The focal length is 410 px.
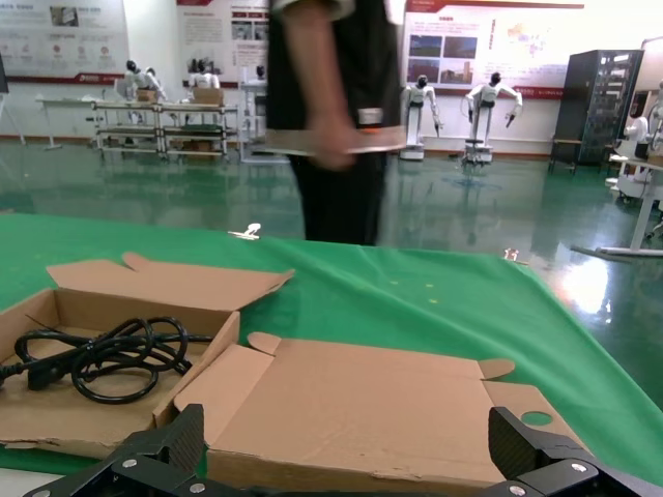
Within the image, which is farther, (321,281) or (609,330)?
(609,330)

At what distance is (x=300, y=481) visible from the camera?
0.29 m

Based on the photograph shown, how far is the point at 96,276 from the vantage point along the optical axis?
57.4cm

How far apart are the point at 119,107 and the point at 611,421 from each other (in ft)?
21.49

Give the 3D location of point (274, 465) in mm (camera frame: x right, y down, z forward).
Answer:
(-43, 157, 294)

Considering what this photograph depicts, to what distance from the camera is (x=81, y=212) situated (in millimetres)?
3614

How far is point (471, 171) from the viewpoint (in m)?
5.56

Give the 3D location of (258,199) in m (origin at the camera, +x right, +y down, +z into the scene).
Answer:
(-0.783, -0.532, 4.249)

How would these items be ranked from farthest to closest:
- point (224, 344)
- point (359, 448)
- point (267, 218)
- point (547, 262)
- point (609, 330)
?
point (267, 218) → point (547, 262) → point (609, 330) → point (224, 344) → point (359, 448)

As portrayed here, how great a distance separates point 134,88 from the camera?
5.61 m

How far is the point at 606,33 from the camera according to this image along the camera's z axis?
5423mm

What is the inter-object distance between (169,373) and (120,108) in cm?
628.5

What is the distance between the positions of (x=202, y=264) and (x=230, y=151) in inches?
224.10

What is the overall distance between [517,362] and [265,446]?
1.102 feet

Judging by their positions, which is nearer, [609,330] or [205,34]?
[609,330]

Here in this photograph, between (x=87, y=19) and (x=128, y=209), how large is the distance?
3.72 meters

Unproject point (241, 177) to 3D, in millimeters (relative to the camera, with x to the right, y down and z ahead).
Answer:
(-1138, -904, 5053)

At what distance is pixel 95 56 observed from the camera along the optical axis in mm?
5745

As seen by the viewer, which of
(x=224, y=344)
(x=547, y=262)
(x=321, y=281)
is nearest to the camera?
(x=224, y=344)

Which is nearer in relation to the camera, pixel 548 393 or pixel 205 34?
pixel 548 393

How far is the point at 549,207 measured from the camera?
418.9cm

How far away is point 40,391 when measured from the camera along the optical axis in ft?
1.34

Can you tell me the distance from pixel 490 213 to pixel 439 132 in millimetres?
2552
